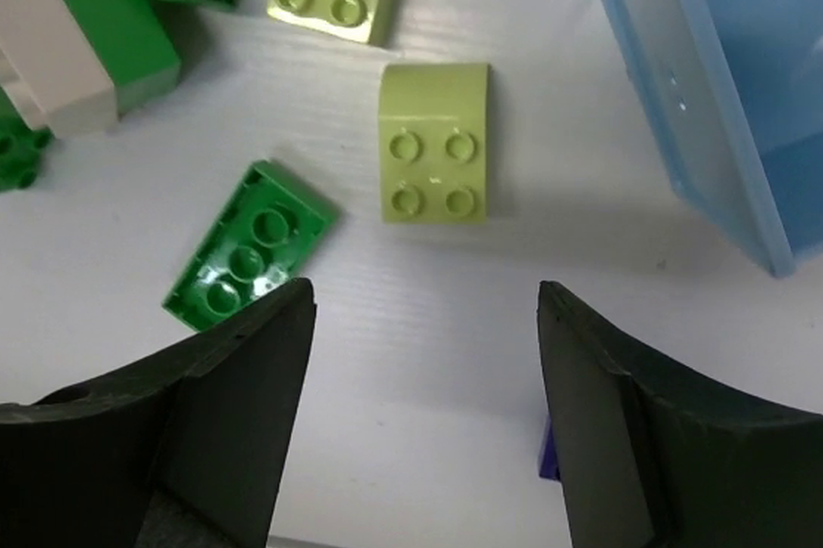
Input: Making a two-panel strip of the pale yellow-green brick seen at (433, 160) and the flat green brick seen at (248, 244) arranged as they are in the photo, which panel goes on the right, the pale yellow-green brick seen at (433, 160) or the flat green brick seen at (248, 244)?
A. the pale yellow-green brick B. the flat green brick
Output: A
Input: Between the claim that the flat green brick seen at (248, 244) is further left than the pale yellow-green brick seen at (433, 160) and the claim that the pale yellow-green brick seen at (433, 160) is further left than the flat green brick seen at (248, 244), which is correct, the second claim or the first claim?
A. the first claim B. the second claim
Output: A
